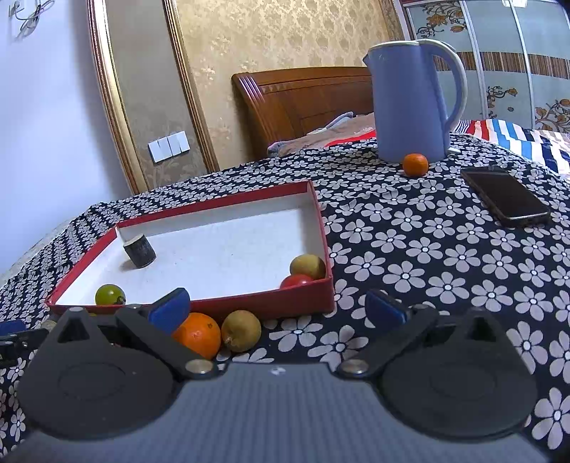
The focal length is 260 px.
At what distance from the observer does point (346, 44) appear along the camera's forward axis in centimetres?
169.6

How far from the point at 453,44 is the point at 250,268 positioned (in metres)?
3.699

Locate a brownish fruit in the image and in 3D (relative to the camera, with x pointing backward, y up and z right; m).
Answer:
[241,331], at (-0.169, -0.072, -0.024)

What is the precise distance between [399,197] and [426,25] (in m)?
3.661

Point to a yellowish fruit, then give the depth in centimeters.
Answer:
[308,266], 20.7 centimeters

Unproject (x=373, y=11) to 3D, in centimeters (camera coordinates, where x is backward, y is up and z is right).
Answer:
(-185.2, 211.9, 95.6)

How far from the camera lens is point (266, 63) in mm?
1317

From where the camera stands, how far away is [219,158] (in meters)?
1.257

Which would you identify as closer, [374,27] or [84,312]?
[84,312]

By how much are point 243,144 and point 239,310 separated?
1.249 metres

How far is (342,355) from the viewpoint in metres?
0.144

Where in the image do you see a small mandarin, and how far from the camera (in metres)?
(415, 165), 0.366 metres

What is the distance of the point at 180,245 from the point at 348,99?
1.690 meters

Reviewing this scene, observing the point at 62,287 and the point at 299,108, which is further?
the point at 299,108

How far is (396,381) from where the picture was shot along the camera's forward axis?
0.047 meters

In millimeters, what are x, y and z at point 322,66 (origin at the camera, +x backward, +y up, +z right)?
(-1582, 1102, 316)

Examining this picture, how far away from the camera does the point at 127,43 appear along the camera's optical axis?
813 millimetres

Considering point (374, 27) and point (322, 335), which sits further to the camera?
point (374, 27)

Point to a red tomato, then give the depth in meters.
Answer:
(296, 281), 0.193 meters

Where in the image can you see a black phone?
[506, 199]

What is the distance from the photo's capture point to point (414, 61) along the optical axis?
355 mm

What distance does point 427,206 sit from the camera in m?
0.279

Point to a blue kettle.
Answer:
(413, 103)
